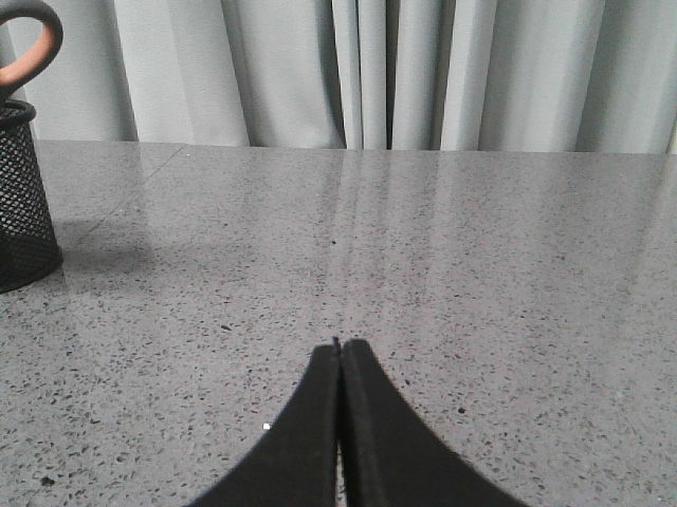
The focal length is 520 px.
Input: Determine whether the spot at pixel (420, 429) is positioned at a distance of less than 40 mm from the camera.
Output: Nope
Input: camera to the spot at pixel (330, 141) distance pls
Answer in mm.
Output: 645 mm
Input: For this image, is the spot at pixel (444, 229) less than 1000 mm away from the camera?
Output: Yep
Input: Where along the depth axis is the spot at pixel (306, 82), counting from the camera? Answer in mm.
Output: 615 mm
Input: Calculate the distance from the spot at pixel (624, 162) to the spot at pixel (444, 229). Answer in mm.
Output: 295 mm
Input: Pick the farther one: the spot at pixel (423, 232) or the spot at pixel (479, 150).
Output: The spot at pixel (479, 150)
